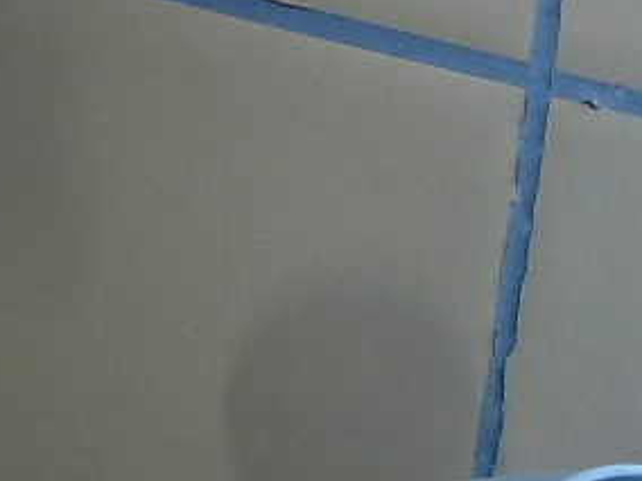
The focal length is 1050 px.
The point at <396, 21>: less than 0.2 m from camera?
no
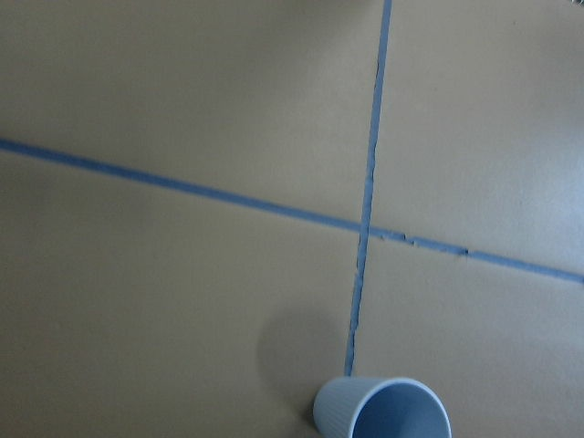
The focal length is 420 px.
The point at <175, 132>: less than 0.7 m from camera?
yes
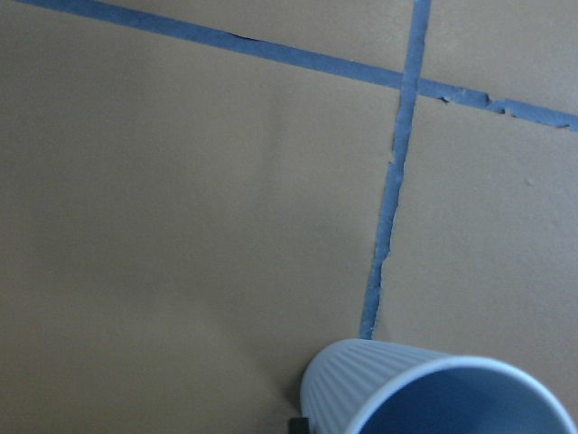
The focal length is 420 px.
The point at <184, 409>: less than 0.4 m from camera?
yes
